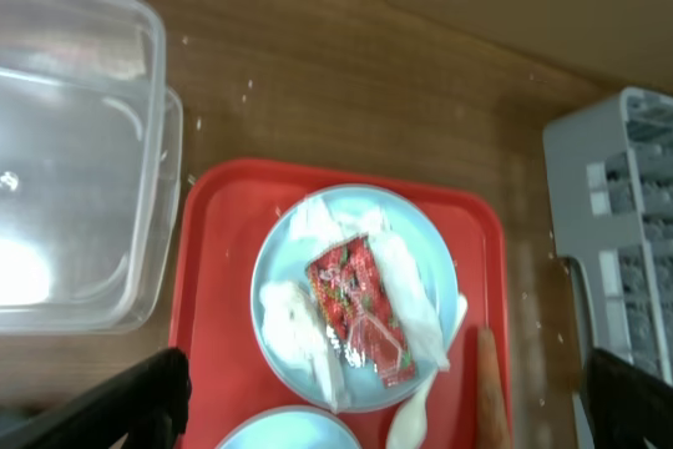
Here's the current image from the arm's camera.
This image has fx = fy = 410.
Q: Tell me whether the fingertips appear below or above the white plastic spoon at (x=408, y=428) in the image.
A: above
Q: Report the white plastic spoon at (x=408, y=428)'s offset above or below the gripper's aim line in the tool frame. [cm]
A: down: 23.6 centimeters
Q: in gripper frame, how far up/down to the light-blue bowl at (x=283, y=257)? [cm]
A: down: 9.4 centimeters
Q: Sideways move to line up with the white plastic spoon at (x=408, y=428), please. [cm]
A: right: 1.7 centimeters
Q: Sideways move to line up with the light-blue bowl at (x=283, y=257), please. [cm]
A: left: 8.4 centimeters
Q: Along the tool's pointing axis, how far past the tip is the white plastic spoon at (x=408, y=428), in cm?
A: 16.4 centimeters
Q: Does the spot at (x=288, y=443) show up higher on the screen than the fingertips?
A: no
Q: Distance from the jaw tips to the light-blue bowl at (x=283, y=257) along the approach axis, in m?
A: 0.211 meters
